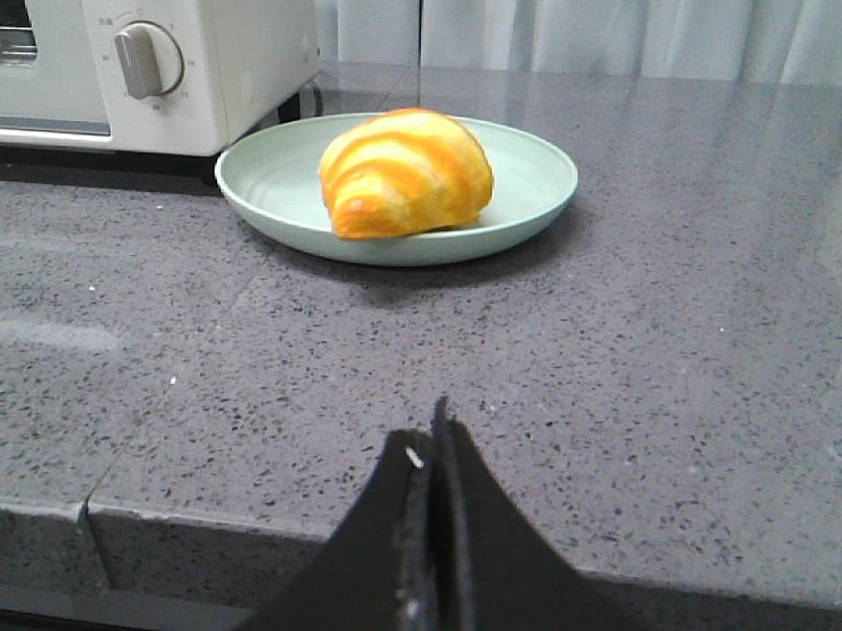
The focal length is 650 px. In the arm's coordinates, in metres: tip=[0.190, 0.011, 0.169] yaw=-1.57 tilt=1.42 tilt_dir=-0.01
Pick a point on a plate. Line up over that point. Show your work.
Plate: at (528, 164)
Where the gripper would land: below the picture
Offset right in the picture ≈ 0.065 m
Offset up in the picture ≈ 0.302 m
Picture right, in the arm's axes = (cos(yaw), sin(yaw)) = (cos(-1.57), sin(-1.57)) = (0.001, -1.000)
Picture up, in the arm's axes = (-sin(yaw), cos(yaw)) = (1.000, 0.001)
Move = offset right · picture right + offset up · picture up = 0.065 · (0.001, -1.000) + 0.302 · (1.000, 0.001) = (0.302, -0.065) m
Target = tip + move = (0.190, 0.011) + (0.302, -0.065) = (0.492, -0.054) m
Length of the move = √(0.302² + (-0.065)²) = 0.309 m
Lined up before the move (within 0.02 m)? 0.309 ≥ 0.02, so no
